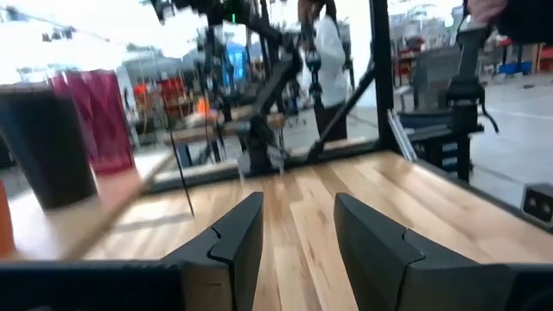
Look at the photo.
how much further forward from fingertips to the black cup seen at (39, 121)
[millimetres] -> 191 millimetres ahead.
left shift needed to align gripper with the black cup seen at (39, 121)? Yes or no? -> yes
